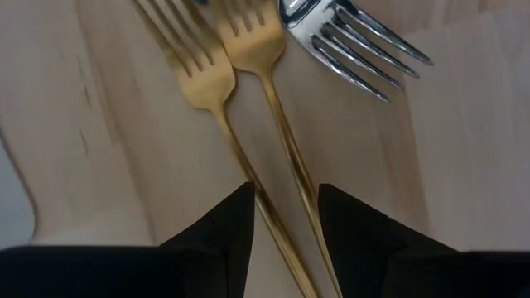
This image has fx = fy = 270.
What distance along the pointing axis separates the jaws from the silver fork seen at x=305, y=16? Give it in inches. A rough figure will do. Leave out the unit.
1
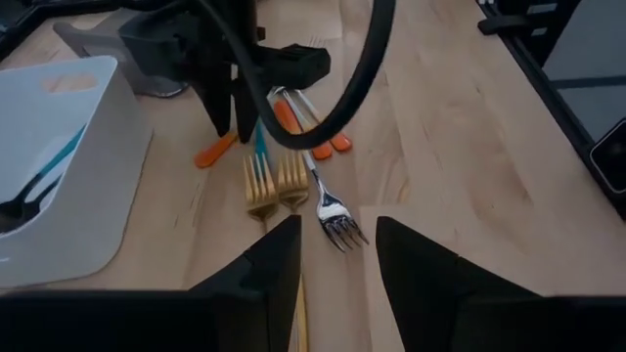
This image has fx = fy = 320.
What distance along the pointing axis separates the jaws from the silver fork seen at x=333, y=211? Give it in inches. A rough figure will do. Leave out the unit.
6
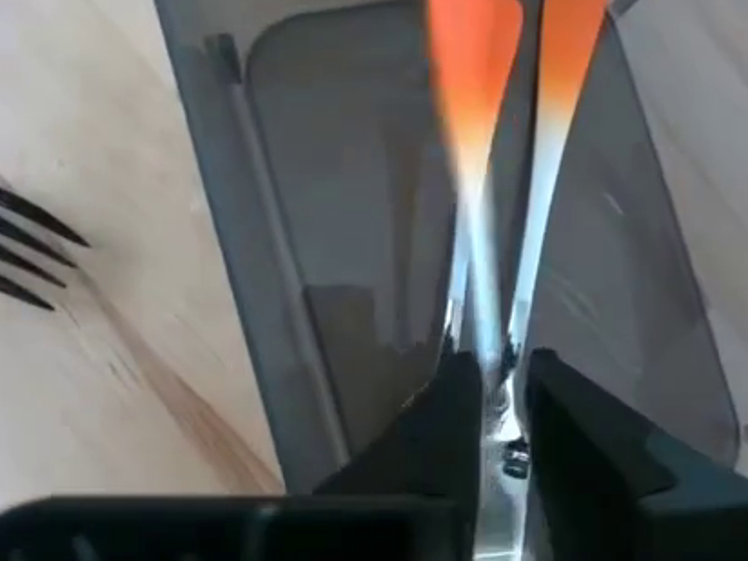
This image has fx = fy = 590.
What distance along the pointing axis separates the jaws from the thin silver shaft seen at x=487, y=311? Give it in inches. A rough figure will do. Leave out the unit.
2
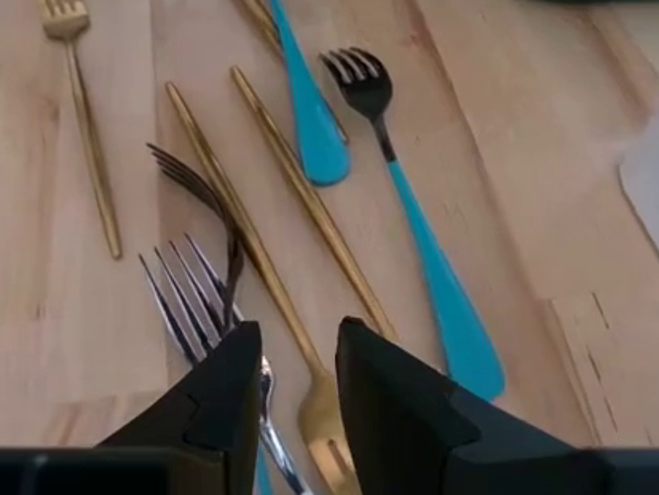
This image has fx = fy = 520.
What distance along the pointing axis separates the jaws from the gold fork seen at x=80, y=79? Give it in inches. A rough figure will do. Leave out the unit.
7
